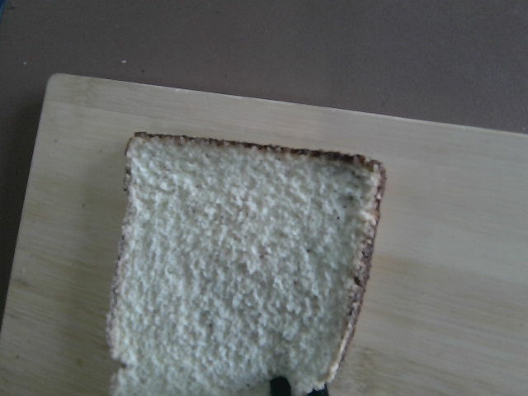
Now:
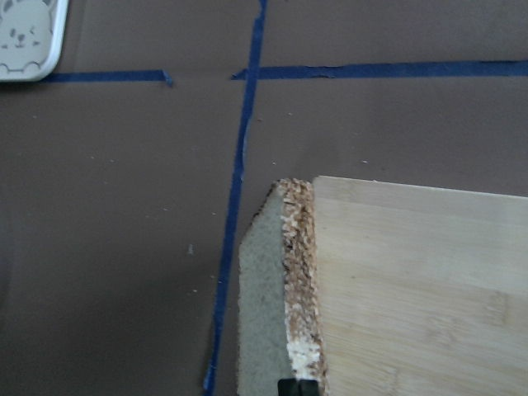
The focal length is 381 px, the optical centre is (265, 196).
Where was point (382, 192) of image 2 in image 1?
[122, 95]
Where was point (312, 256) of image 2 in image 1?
moved
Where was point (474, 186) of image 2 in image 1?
[234, 93]
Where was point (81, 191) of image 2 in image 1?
out of view
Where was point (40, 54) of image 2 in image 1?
out of view
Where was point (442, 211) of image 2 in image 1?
[186, 120]
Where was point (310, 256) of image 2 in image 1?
moved
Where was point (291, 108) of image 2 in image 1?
out of view
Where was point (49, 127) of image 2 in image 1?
out of view
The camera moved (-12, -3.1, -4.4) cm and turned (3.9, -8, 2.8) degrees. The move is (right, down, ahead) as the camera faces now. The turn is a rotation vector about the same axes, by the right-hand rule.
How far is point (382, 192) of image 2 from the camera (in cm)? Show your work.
Same point in image 1: (122, 95)
Lens distortion: small
Without the rotation = (122, 95) rotated by (-3.9, 8, -2.8) degrees = (178, 131)
Disparity in x = 178 − 382 = -204 px
Pixels from centre = 178 − 265 = -87 px
Depth = (focal length × move right − pixels from centre × move ahead) / disparity = (381 × (-12) − (-87) × (-4.4)) / (-204) = (-4572 − 382.8) / (-204) = -4954.8 / (-204) = 24.3 cm
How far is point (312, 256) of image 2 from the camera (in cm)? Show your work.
Same point in image 1: it moved, so can't triangulate
Depth ≈ 13.6 cm
